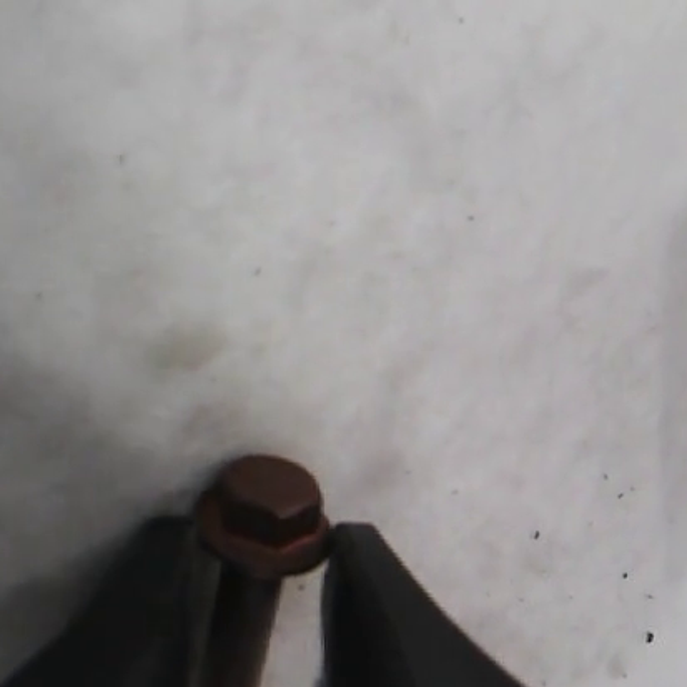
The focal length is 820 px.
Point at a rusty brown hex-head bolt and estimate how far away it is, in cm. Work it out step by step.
Position in the image: (261, 521)
Edges: (247, 456), (277, 577)
Size in pixels = sqrt((277 - 247)**2 + (577 - 456)**2) = 125 px
True size ~ 1.7 cm
Distance = focal length * true size / size in pixels = 820 * 1.7 / 125 = 11.2 cm
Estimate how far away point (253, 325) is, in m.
0.109
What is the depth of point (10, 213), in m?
0.084
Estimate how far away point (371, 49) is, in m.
0.105
